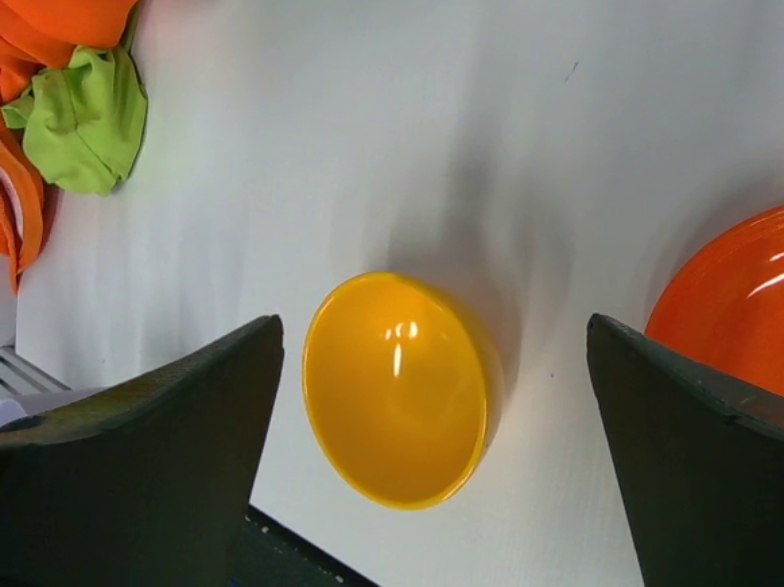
Question: Gripper needs to go left or right to reach the cloth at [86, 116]?
Answer: left

Question: Which way must you shift to be aligned with the yellow bowl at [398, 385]: left or right?
Answer: left

Question: What's the approach-axis offset to the yellow bowl from the fingertips? Write numbers in words.
Answer: fifty-one millimetres

